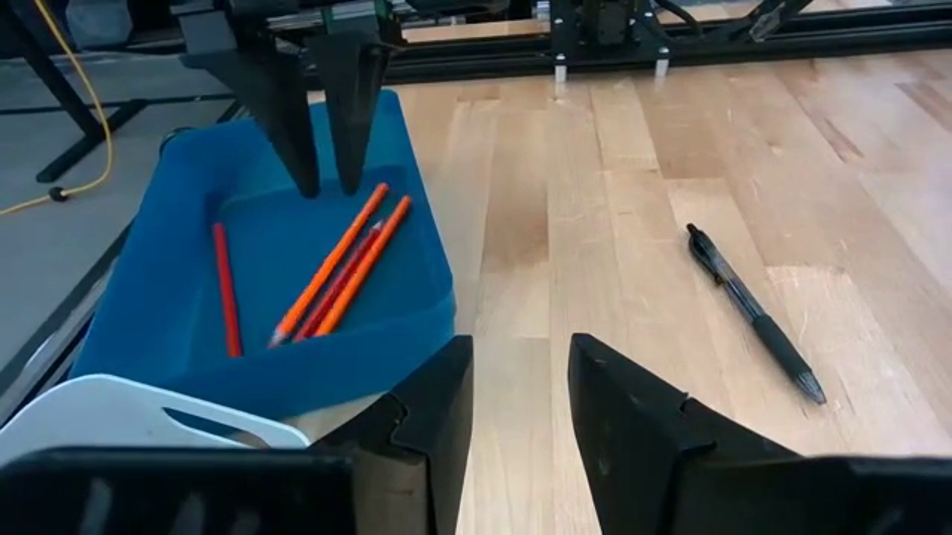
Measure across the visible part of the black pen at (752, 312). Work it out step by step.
Actual size ≈ 13.4 cm
Edge pixels: (687, 229), (823, 402)
Size in the image = √((823 − 687)² + (402 − 229)²) = 220 px
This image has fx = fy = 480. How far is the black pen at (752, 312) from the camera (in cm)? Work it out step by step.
Depth = focal length × actual size ÷ size in the image = 480 × 13.4 ÷ 220 = 29.2 cm
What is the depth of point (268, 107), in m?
0.22
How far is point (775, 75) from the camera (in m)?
0.49
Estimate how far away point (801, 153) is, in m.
0.39
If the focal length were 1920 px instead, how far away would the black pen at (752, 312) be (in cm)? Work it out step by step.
Depth = focal length × actual size ÷ size in the image = 1920 × 13.4 ÷ 220 = 116.9 cm
